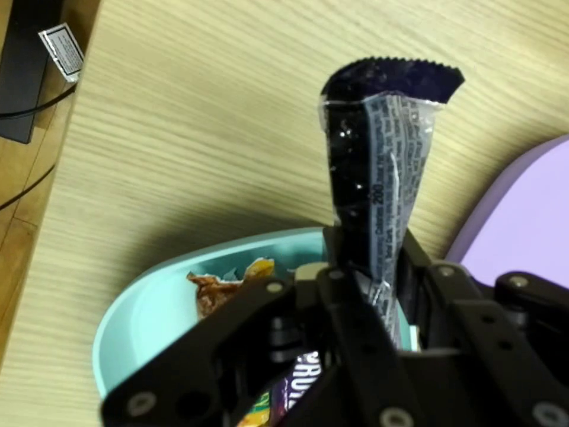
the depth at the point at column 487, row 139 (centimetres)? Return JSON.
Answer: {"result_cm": 26.2}
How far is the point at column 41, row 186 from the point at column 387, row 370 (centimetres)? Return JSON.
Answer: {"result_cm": 100.4}
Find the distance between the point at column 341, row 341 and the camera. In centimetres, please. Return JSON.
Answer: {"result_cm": 9.0}
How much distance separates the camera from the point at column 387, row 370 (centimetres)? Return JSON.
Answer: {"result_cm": 8.0}
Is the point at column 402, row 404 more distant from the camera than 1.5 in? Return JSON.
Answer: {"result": true}
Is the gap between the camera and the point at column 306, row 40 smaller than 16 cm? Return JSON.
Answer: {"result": false}
